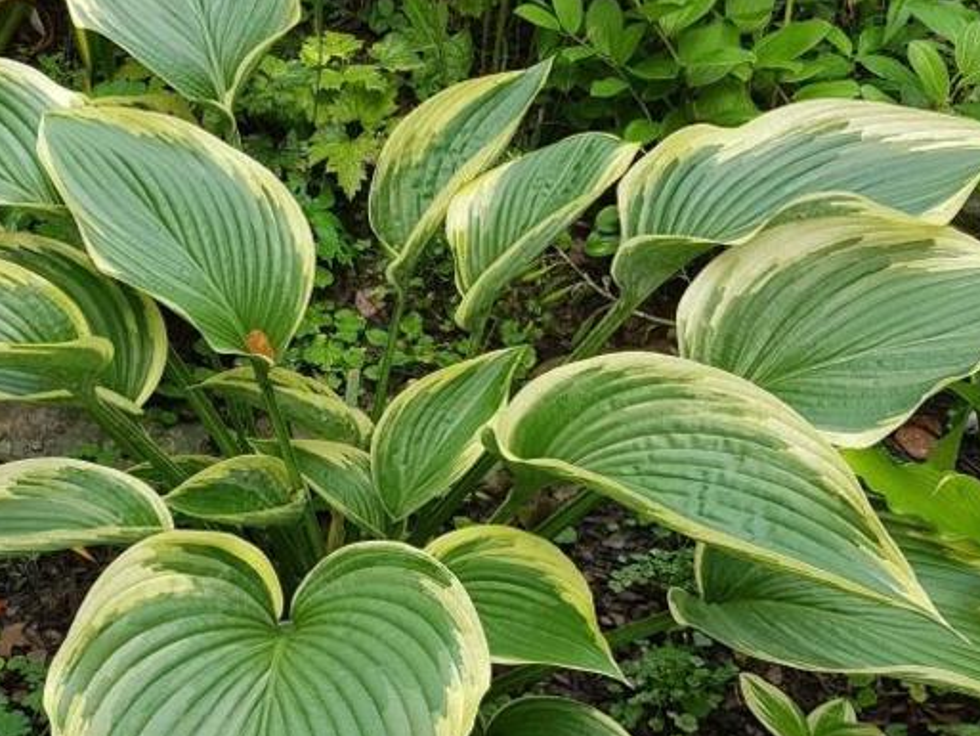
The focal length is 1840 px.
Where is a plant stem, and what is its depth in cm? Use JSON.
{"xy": [287, 454], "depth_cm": 103.0}
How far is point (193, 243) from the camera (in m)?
1.063
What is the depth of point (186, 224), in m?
1.065
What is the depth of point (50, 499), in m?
1.001
